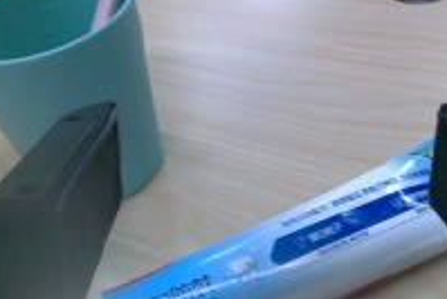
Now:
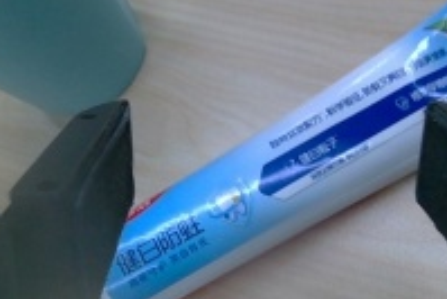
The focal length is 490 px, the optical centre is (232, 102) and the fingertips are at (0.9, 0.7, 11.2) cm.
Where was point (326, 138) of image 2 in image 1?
[332, 222]
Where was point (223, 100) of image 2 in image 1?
[230, 204]
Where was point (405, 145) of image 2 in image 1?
[400, 236]
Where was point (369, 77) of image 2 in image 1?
[368, 180]
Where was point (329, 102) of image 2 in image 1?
[333, 196]
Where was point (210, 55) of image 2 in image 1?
[221, 168]
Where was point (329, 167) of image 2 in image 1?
[334, 246]
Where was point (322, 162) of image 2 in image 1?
[328, 241]
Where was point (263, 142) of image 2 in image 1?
[275, 222]
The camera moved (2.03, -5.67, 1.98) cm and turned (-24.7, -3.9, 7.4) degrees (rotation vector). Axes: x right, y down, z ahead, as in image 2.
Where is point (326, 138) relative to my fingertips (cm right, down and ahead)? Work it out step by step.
Match in image 1: (332, 222)
Lens distortion: small
With the camera's turn undone = (332, 222) rotated by (24.7, 3.9, -7.4) degrees = (368, -8)
Parallax in y = -8 - 138 = -146 px
Pixels from centre = -8 - 102 = -110 px
Depth = (focal length · move down - pixels from centre · move ahead) / parallax = (490 · (-5.67) - (-110) · 1.98) / (-146) = (-2778.3 - (-217.8)) / (-146) = -2560.5 / (-146) = 17.5 cm
Right of the camera = (x - centre x) · depth / focal length = (326 - 232) · 17.5 / 490 = 3.4 cm
Down from the camera = (y - centre y) · depth / focal length = (138 - 102) · 17.5 / 490 = 1.3 cm
Offset = (right, down, depth) - fingertips = (3.4, 1.3, 17.5) - (0.9, 0.7, 11.2) = (2.5, 0.6, 6.3) cm
Between the fingers? no
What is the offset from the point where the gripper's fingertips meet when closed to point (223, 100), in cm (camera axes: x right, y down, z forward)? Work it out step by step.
Match in image 1: (230, 204)
Lens distortion: small
With the camera's turn undone = (230, 204) rotated by (24.7, 3.9, -7.4) degrees = (263, -13)
Parallax in y = -13 - 100 = -113 px
Pixels from centre = -13 - 102 = -115 px
Depth = (focal length · move down - pixels from centre · move ahead) / parallax = (490 · (-5.67) - (-115) · 1.98) / (-113) = (-2778.3 - (-227.7)) / (-113) = -2550.6 / (-113) = 22.6 cm
Right of the camera = (x - centre x) · depth / focal length = (223 - 232) · 22.6 / 490 = -0.4 cm
Down from the camera = (y - centre y) · depth / focal length = (100 - 102) · 22.6 / 490 = -0.1 cm
Offset = (right, down, depth) - fingertips = (-0.4, -0.1, 22.6) - (0.9, 0.7, 11.2) = (-1.3, -0.8, 11.4) cm
Between the fingers? no
